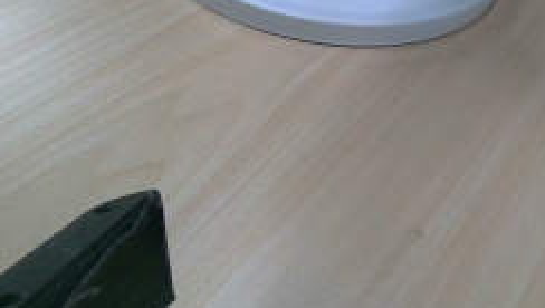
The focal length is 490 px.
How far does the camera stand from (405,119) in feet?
0.662

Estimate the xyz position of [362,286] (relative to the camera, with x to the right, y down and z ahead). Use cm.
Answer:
(3.0, 4.4, 15.6)

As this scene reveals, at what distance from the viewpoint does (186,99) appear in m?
0.203

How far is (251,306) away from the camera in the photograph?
0.151m

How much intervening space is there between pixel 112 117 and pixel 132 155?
0.020 metres

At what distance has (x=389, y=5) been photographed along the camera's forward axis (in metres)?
0.231

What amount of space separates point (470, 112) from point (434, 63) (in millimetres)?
33

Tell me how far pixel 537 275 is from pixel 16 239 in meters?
0.174

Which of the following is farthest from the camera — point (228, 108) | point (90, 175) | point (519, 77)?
point (519, 77)

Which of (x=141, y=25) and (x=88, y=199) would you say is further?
(x=141, y=25)

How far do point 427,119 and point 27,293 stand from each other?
17.1cm

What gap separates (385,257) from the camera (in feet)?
0.532

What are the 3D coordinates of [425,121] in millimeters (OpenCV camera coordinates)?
(66, -14, 202)

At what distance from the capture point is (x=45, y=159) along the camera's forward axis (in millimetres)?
184

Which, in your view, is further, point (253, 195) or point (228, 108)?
point (228, 108)

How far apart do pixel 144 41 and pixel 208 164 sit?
72 millimetres

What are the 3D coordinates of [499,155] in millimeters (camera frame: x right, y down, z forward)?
(95, 0, 192)

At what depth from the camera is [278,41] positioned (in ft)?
0.746

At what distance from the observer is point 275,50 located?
0.224 metres

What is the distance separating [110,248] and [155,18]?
17.3 centimetres

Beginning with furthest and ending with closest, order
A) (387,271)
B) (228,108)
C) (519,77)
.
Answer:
(519,77) > (228,108) > (387,271)

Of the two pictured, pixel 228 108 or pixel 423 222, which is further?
pixel 228 108

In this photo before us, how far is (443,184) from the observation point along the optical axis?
0.182 meters
